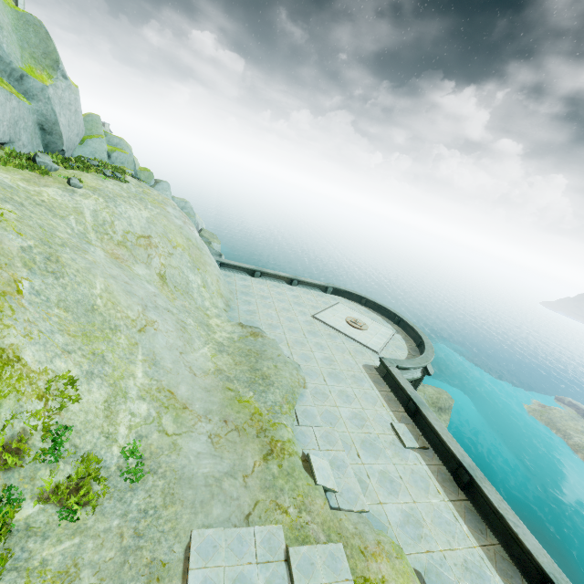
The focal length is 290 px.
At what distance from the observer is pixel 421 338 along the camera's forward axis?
23828 mm

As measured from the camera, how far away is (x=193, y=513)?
7680 mm

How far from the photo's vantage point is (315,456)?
417 inches

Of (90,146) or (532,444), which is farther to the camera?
(532,444)

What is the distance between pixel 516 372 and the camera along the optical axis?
7419cm

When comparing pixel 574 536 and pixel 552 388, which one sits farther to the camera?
pixel 552 388

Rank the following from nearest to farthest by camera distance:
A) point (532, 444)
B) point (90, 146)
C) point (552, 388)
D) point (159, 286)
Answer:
1. point (159, 286)
2. point (90, 146)
3. point (532, 444)
4. point (552, 388)

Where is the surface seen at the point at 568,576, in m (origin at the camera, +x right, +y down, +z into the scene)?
(25.11, 25.86, 26.56)

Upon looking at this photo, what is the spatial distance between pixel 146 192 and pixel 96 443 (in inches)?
682

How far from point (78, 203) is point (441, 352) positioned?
61551 millimetres

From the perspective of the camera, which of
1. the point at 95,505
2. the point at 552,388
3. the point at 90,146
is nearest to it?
the point at 95,505

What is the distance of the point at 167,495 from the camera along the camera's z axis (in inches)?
309

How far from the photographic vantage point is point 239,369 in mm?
13648

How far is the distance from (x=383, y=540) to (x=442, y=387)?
38.7 metres

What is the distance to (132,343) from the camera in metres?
10.9

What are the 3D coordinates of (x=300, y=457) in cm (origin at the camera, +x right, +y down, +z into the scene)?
(31, 600, 1057)

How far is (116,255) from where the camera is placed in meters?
13.9

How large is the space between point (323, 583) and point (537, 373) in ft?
320

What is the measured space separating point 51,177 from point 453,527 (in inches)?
908

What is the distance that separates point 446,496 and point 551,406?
50207 millimetres

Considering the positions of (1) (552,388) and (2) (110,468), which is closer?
(2) (110,468)

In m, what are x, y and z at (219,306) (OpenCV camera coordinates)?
(-4.72, 0.92, 19.02)

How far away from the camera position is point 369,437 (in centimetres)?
1302
